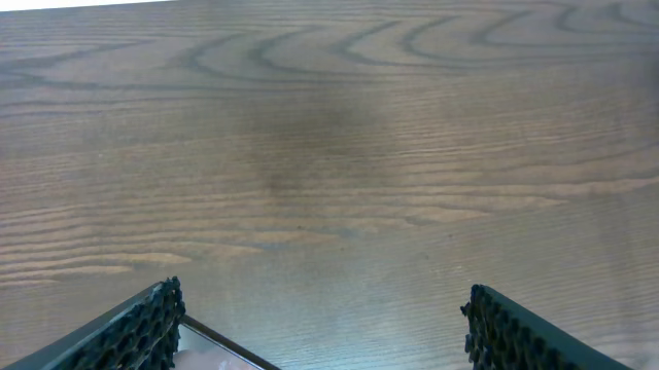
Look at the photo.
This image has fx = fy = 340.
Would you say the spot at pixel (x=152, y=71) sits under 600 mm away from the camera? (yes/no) Yes
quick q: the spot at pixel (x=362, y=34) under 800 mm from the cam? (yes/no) Yes
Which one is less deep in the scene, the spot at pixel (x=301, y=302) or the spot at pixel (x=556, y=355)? spot at pixel (x=556, y=355)
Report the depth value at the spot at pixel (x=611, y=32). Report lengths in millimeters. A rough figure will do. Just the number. 493
